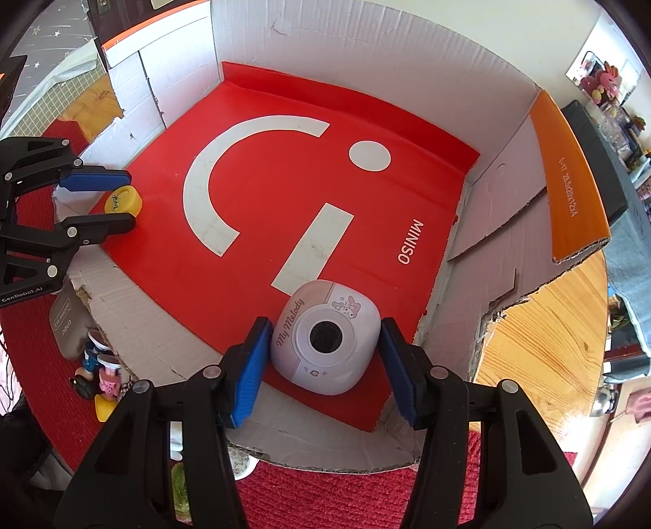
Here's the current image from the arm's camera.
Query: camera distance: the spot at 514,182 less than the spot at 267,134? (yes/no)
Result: Yes.
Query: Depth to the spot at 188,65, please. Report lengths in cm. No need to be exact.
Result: The camera sees the spot at 188,65 at a depth of 15 cm.
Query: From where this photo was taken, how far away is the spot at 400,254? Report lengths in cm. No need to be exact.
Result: Looking through the camera, the spot at 400,254 is about 15 cm away.
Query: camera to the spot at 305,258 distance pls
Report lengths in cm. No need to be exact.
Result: The spot at 305,258 lies at roughly 14 cm from the camera.
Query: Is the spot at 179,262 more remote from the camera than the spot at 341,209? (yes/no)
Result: No.
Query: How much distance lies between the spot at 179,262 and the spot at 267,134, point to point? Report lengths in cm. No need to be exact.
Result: The spot at 179,262 and the spot at 267,134 sit about 12 cm from each other.
